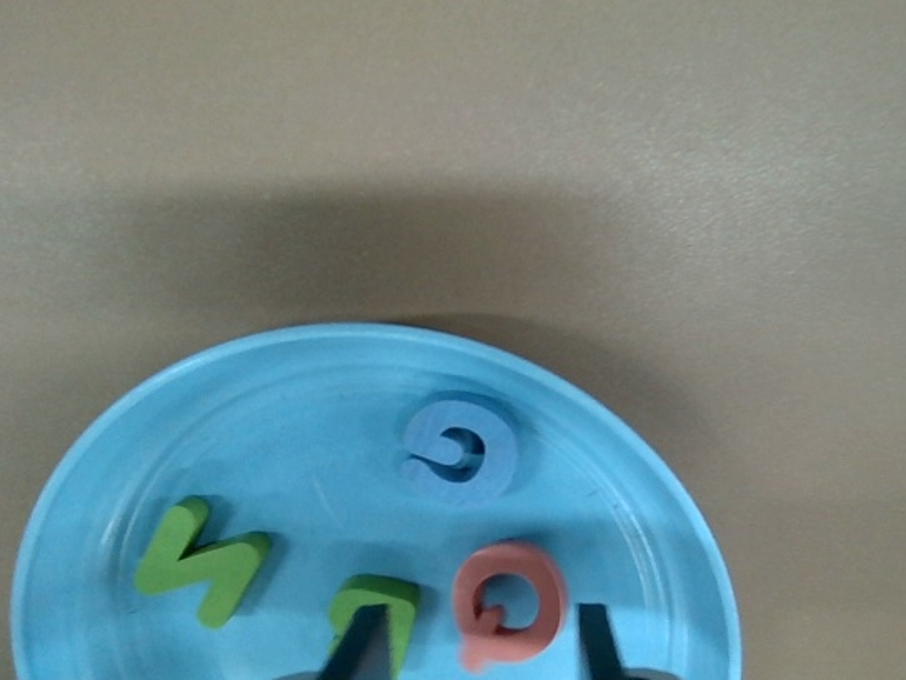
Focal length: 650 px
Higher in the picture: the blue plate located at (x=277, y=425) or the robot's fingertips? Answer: the blue plate located at (x=277, y=425)
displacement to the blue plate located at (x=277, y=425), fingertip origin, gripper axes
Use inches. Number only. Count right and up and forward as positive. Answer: -2.2, +2.0, +0.7
